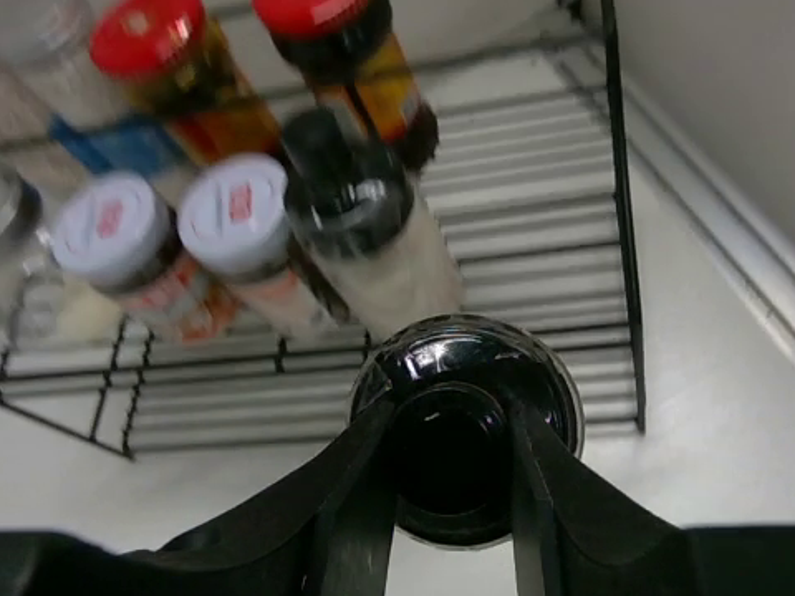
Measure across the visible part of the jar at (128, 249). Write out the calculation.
Physical size ≈ 10.3 cm
Edges: (76, 197), (214, 335)
Apparent size = √((214 - 76)² + (335 - 197)²) = 195 px
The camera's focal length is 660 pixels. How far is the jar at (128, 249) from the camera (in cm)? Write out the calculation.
Distance from the camera = focal length × physical size / apparent size = 660 × 10.3 / 195 = 34.9 cm
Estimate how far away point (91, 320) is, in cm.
41.7
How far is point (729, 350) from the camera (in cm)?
48.0
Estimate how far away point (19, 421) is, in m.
0.598
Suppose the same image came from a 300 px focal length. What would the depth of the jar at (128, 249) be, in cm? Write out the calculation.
Distance from the camera = focal length × physical size / apparent size = 300 × 10.3 / 195 = 15.8 cm
